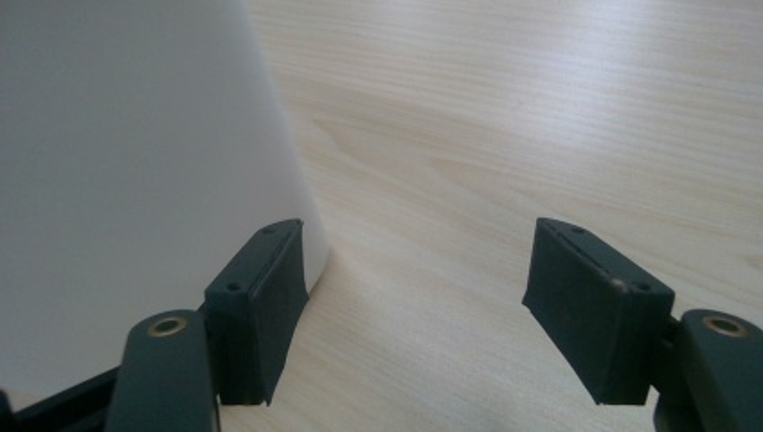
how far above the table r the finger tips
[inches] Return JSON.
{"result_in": 2.6}
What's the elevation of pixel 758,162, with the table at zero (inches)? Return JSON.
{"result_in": 0.0}
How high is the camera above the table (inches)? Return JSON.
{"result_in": 6.4}
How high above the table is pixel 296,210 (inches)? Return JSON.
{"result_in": 1.3}
